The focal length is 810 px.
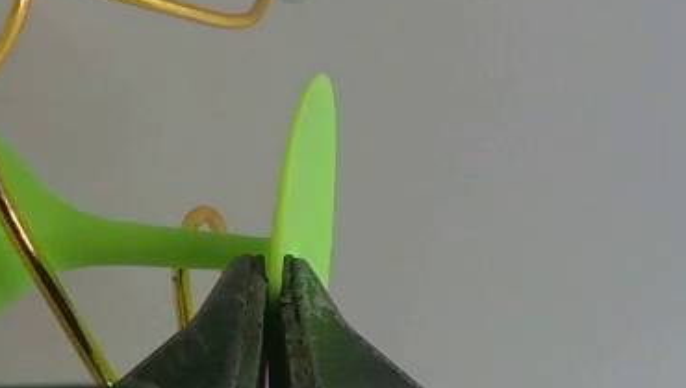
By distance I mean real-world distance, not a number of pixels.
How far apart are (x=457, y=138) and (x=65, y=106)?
0.646 ft

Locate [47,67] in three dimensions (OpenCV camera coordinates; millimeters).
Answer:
(-157, -67, 412)

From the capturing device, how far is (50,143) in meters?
0.392

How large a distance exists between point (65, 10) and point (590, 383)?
320 millimetres

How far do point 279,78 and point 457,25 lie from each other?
88 mm

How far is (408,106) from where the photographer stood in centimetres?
36.5

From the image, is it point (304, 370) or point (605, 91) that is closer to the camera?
point (304, 370)

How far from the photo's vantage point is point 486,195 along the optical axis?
342mm

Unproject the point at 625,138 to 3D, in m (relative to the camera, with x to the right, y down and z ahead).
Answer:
(0.118, -0.024, 0.344)

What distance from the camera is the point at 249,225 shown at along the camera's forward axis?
0.354 meters

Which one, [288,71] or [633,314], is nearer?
[633,314]

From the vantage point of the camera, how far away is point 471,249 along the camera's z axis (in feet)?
1.094

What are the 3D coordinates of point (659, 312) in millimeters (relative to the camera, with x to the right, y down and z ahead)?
(118, 44, 314)

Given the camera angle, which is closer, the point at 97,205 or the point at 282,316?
the point at 282,316

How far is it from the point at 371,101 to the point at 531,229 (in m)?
0.092

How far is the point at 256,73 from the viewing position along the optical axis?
386 millimetres

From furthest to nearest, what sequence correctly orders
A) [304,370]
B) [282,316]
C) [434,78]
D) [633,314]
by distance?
[434,78], [633,314], [282,316], [304,370]

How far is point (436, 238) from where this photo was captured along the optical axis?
338 mm

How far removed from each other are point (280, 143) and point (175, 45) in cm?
8.5

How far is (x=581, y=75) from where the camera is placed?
1.178ft

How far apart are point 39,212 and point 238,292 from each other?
0.060 metres

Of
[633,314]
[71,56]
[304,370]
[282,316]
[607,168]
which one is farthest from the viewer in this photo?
[71,56]

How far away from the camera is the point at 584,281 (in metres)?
0.322
